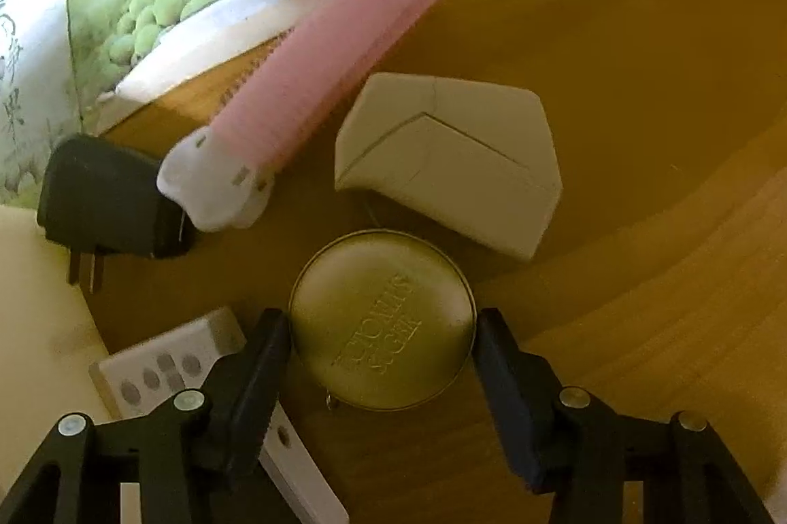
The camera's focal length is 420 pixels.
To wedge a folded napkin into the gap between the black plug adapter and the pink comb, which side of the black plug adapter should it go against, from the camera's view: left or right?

right

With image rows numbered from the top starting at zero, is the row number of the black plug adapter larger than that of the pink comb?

yes

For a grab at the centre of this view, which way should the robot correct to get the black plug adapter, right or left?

left

